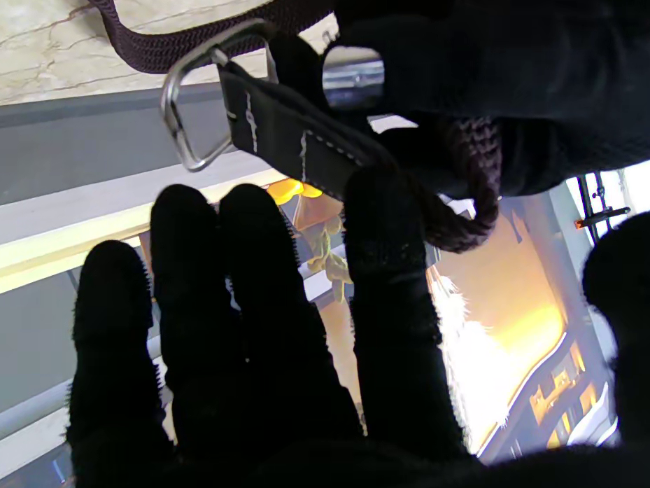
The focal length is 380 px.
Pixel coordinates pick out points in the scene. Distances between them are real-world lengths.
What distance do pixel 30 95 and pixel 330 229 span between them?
13.60 inches

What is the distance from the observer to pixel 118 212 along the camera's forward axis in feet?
1.178

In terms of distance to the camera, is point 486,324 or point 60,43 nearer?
point 60,43

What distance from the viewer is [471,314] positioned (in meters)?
0.683

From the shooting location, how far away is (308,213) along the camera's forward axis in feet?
1.627

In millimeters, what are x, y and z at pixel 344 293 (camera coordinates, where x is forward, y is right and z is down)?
(507, 25, 65)

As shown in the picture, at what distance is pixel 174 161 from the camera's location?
0.405 m

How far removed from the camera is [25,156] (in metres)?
0.323

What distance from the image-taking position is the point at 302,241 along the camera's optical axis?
0.481m

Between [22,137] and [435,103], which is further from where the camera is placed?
[22,137]

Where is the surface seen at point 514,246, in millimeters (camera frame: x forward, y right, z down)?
(815, 394, 6)

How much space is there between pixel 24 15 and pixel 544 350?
3.080 ft

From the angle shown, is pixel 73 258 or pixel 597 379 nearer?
pixel 73 258

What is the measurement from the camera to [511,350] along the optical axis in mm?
738

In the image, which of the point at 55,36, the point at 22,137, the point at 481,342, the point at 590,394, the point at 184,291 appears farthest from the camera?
the point at 590,394

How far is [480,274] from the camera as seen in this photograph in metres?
0.722

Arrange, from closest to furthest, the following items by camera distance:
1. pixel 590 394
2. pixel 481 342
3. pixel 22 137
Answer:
pixel 22 137, pixel 481 342, pixel 590 394

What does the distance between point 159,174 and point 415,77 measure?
14.11 inches

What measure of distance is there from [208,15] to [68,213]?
0.210 metres

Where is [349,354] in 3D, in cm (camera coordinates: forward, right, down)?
(49.4, 3.1, 14.2)

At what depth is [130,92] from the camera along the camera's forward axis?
392 millimetres

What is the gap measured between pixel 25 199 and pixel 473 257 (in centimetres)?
67.0
